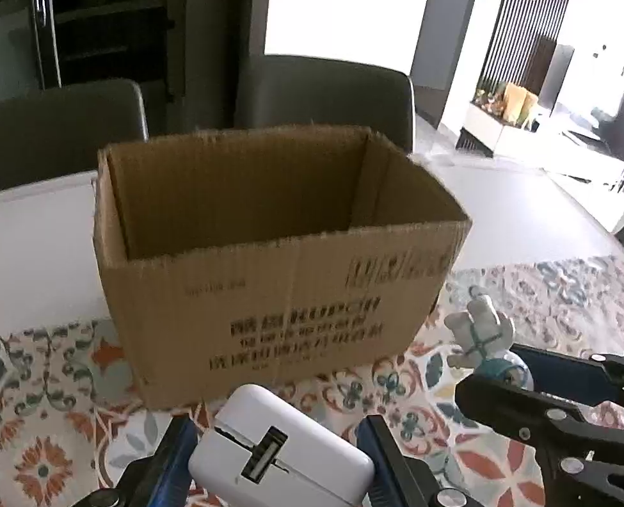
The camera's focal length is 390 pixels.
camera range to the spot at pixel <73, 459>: 22 cm.
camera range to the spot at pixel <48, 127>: 50 cm.
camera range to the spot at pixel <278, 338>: 25 cm.
